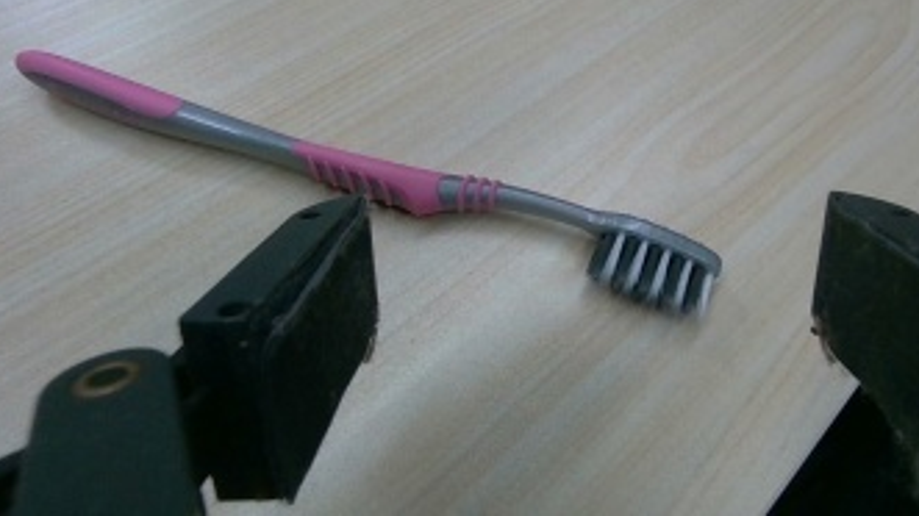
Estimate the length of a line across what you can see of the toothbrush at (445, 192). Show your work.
Physical size ≈ 18.1 cm
Endpoints: (37, 50), (711, 285)
Size in pixels = √((711 − 37)² + (285 − 50)²) = 714 px
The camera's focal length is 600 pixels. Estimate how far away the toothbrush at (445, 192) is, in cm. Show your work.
Depth = focal length × physical size ÷ size in pixels = 600 × 18.1 ÷ 714 = 15.2 cm
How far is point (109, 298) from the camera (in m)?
0.129
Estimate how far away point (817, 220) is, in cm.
16.7
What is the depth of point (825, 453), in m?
0.135
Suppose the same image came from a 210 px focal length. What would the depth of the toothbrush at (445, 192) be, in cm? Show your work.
Depth = focal length × physical size ÷ size in pixels = 210 × 18.1 ÷ 714 = 5.3 cm
